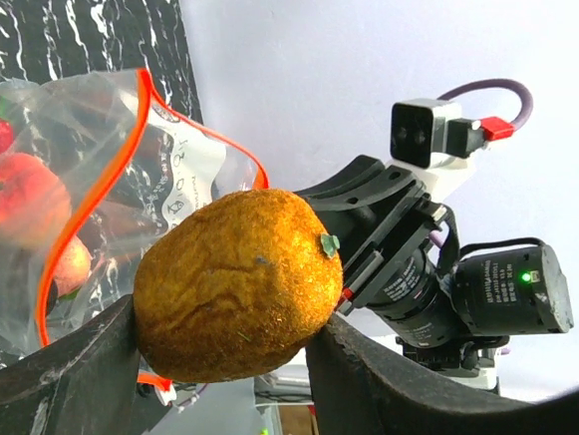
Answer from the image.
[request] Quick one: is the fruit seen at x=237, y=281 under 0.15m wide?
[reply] yep
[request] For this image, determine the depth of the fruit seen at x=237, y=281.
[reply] 0.109m
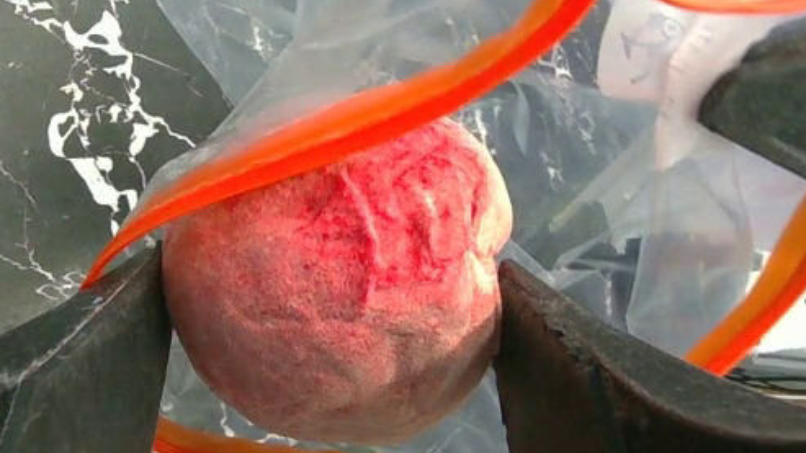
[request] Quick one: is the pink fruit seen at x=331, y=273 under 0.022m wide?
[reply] nope
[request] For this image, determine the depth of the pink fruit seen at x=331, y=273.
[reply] 0.109m
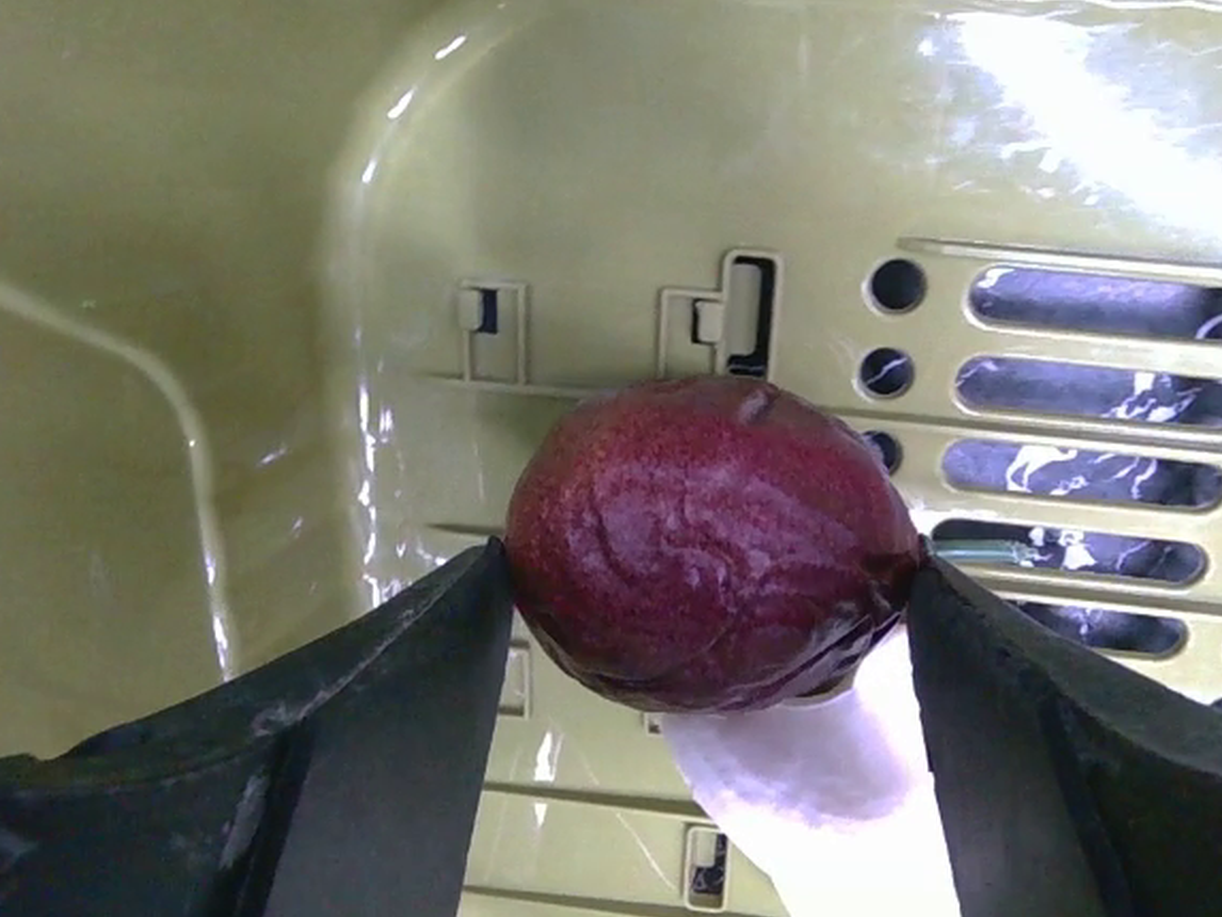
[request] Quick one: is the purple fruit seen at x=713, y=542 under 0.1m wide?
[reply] yep
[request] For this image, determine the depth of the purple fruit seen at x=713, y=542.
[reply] 0.127m
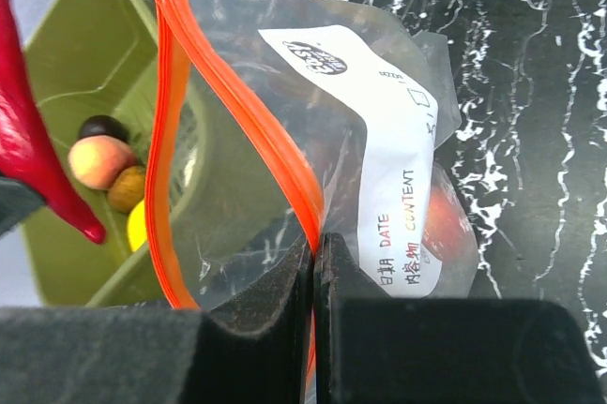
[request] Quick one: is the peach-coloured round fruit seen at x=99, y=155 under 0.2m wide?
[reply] yep
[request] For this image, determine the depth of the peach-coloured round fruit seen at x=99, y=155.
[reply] 0.529m
